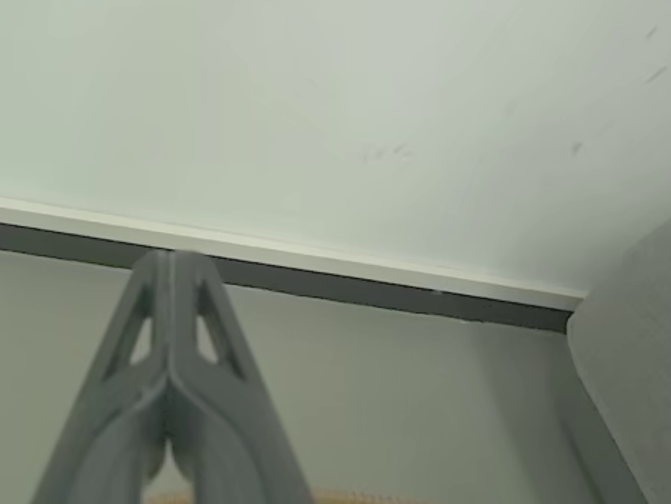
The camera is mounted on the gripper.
The spot at (391,245) has a depth from the camera of 33.4 inches.
The estimated distance from the spot at (524,132) to the spot at (23,241) is 21.9 inches.
The camera is separated from the spot at (23,241) by 29.8 inches.
The spot at (115,218) lies at a distance from the spot at (394,232) of about 12.6 inches.
Along the camera's viewing axis, the spot at (587,315) is 29.7 inches out.
Relative to the camera, the spot at (115,218) sits at a depth of 30.0 inches.
Along the camera's viewing axis, the spot at (524,132) is 30.2 inches out.
